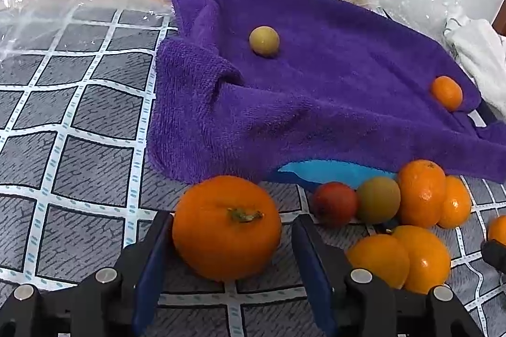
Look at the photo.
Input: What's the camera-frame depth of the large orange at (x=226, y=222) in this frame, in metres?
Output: 0.098 m
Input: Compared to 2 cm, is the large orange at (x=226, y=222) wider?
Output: yes
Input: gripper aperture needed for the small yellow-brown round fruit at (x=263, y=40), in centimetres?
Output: 2.3 cm
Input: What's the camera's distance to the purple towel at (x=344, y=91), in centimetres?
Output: 21.5 cm
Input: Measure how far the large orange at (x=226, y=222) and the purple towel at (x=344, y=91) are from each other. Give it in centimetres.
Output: 16.4 cm
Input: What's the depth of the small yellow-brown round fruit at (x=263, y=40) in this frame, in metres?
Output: 0.207 m
